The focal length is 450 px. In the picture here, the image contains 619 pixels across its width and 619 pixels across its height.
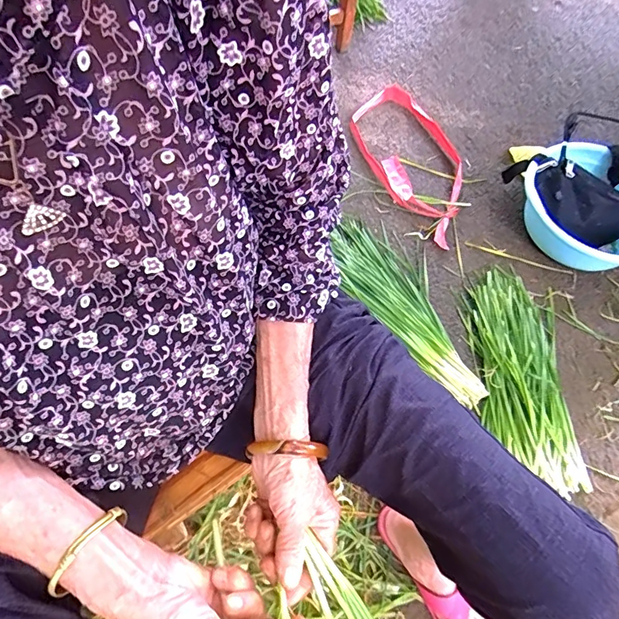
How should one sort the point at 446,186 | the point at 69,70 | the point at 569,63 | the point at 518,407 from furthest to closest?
1. the point at 569,63
2. the point at 446,186
3. the point at 518,407
4. the point at 69,70

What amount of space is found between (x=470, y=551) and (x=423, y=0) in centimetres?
177.1

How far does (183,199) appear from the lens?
0.233 m

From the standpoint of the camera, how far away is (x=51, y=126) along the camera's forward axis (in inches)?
7.26

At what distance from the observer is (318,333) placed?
36.9 cm

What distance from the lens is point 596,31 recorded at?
149.8 centimetres

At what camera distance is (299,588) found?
12.68 inches

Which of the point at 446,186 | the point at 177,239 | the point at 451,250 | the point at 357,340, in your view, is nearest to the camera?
the point at 177,239

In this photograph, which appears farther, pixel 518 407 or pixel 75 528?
pixel 518 407

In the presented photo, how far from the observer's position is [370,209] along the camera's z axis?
40.46 inches

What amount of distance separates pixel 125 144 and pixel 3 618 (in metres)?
0.313

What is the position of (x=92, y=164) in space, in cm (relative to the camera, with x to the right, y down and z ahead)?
(-9.7, -6.5, 20.1)

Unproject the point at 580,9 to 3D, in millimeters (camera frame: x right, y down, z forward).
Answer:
(945, -1046, 1557)

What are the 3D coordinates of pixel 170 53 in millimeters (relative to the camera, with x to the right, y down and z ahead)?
(-61, -111, 194)

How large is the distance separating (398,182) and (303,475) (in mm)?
876

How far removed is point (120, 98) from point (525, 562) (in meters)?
0.360

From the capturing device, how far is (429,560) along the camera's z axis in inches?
23.59

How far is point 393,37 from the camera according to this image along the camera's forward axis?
1.425 m

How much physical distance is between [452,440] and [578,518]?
9.9 centimetres

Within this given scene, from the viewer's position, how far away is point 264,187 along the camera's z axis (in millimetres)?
327

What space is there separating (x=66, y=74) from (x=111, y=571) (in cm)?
28.7

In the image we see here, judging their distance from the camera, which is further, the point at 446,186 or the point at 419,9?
the point at 419,9

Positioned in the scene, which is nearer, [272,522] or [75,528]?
[75,528]
